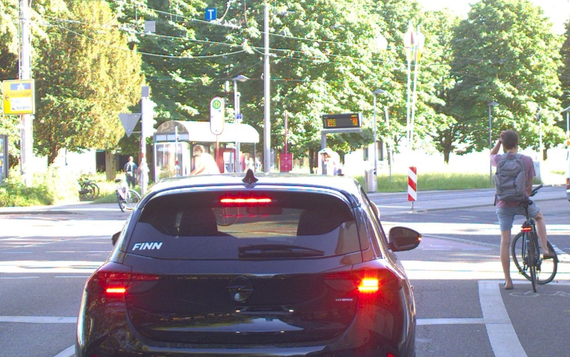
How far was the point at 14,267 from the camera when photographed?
22.0 meters

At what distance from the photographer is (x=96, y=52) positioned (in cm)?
6893

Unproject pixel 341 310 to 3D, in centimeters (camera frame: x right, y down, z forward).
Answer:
(27, 62, 733)

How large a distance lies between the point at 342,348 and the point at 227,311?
569mm

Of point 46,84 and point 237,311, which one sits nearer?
point 237,311

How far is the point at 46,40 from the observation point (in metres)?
63.1

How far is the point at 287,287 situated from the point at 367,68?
71.0 meters

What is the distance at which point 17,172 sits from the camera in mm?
56948

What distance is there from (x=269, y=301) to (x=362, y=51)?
68.5 metres

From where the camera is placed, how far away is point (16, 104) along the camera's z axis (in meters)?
56.6

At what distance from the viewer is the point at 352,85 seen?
79.6 metres

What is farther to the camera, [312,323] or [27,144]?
[27,144]

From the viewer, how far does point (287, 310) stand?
7.32 m

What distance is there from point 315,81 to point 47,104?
23690 mm

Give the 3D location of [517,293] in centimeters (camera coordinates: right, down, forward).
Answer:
(267, 131, 1761)

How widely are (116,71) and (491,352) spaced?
52098mm

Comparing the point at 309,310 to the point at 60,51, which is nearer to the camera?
the point at 309,310

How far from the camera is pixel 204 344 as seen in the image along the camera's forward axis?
23.9ft

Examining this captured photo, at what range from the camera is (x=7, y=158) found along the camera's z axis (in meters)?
57.0

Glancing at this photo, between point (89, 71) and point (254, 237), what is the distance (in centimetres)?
5663

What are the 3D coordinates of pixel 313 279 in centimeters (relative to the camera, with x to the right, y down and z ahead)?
(14, 47, 728)

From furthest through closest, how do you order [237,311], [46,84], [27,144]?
[27,144] → [46,84] → [237,311]

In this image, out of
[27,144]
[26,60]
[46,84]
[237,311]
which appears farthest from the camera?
[26,60]
